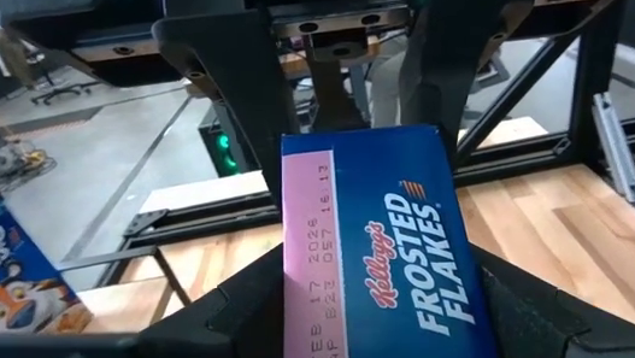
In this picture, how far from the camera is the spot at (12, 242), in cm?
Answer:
27.6
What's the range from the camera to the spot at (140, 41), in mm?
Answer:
121
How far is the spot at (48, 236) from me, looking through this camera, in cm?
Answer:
260.8
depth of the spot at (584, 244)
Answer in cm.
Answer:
44.4
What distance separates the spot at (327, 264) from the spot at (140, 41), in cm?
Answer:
9.0
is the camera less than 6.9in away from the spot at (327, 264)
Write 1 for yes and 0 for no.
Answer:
1
